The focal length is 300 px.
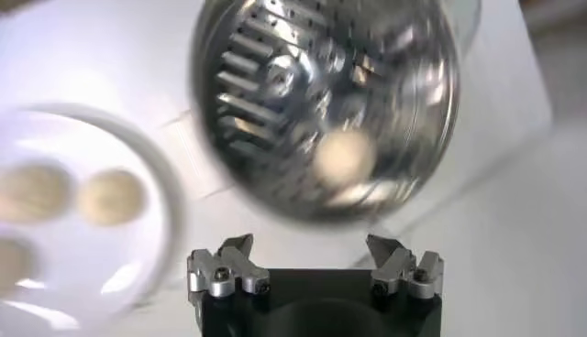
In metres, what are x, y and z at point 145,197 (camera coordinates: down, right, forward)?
(0.041, -0.228, 0.449)

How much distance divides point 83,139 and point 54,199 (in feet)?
0.304

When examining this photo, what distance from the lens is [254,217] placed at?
0.513 m

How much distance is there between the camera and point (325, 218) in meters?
0.320

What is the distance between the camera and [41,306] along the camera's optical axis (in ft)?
1.433

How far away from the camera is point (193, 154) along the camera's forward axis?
47.9 cm

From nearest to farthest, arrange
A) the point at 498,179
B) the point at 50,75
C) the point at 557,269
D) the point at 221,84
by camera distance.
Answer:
1. the point at 221,84
2. the point at 50,75
3. the point at 498,179
4. the point at 557,269

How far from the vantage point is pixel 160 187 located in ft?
1.521

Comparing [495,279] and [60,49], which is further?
[495,279]

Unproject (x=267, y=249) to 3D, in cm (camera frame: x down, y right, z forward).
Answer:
(13.9, -5.2, 52.3)

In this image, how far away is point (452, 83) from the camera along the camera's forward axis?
1.116ft

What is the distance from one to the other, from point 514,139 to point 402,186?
486mm

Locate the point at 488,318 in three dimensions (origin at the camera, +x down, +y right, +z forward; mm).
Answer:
(337, 434, 674)

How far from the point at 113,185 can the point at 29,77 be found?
0.186 meters

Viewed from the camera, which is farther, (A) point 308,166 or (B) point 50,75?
(B) point 50,75

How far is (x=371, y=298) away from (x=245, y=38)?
0.999ft

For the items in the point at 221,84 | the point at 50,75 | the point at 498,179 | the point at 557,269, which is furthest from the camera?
the point at 557,269

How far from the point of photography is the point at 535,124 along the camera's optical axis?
66.6 centimetres

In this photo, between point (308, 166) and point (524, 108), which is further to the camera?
point (524, 108)

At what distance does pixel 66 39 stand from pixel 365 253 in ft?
1.944

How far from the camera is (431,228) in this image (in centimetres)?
61.2

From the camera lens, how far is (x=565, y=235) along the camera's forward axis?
0.720 metres

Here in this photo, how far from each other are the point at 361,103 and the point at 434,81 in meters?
0.086
